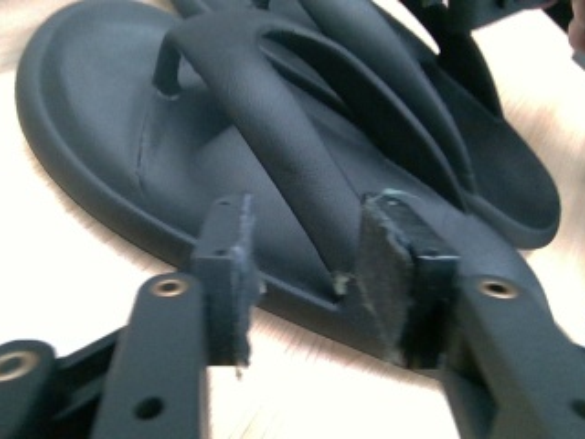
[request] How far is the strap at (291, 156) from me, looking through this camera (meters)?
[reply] About 0.135 m.
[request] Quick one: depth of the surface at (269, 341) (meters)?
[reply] Roughly 0.171 m from the viewpoint.
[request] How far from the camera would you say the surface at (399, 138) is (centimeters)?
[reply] 21.1 cm, roughly.
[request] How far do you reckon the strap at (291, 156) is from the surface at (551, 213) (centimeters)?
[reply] Close to 21.3 cm.
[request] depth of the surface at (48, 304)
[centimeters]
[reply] I'd estimate 13.9 cm.
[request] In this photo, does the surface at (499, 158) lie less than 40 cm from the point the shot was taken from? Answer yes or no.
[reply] Yes
